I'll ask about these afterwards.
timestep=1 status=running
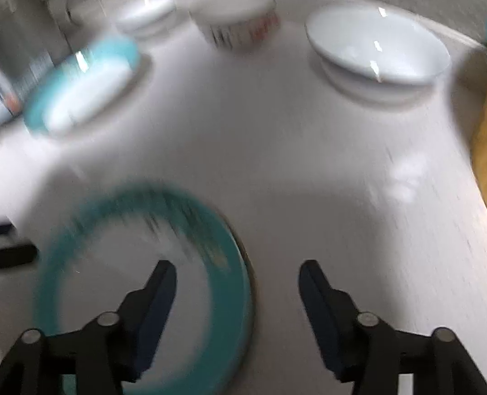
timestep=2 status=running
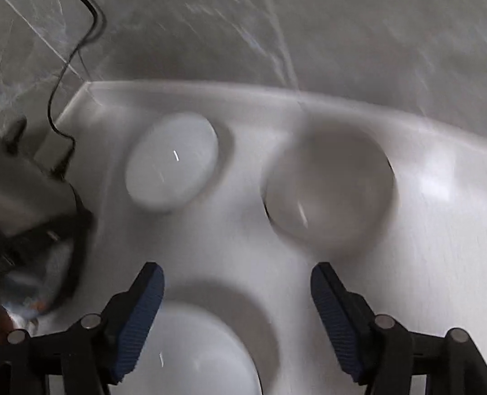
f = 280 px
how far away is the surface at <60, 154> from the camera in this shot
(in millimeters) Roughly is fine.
404 millimeters.

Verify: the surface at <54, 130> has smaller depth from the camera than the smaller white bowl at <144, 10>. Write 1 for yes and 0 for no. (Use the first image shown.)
1

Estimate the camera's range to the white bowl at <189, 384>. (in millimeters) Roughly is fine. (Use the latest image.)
239 millimeters.

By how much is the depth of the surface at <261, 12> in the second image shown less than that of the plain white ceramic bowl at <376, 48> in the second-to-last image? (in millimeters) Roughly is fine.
76 millimeters.

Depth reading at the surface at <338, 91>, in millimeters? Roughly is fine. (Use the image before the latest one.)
278 millimeters.

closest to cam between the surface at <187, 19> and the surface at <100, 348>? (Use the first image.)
The surface at <100, 348>.

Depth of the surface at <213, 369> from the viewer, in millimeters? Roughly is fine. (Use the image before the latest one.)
161 millimeters.

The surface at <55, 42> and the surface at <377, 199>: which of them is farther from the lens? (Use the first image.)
The surface at <55, 42>.

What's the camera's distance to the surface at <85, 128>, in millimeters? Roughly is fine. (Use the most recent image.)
490 millimeters.

